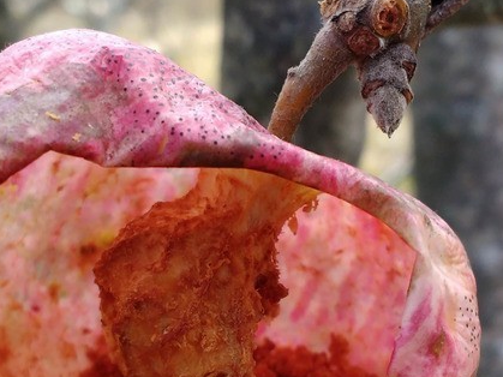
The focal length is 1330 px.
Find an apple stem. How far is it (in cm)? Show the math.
Position in the image: (310, 79)
Edges: (274, 133), (340, 34)
Size in the image = sqrt((340 - 274)^2 + (133 - 34)^2) = 119 px
True size ≈ 1.3 cm
Depth = focal length * true size / size in the image = 1330 * 1.3 / 119 = 14.5 cm
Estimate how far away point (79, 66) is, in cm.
15.0
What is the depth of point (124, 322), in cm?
17.1
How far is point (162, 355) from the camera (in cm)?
16.9
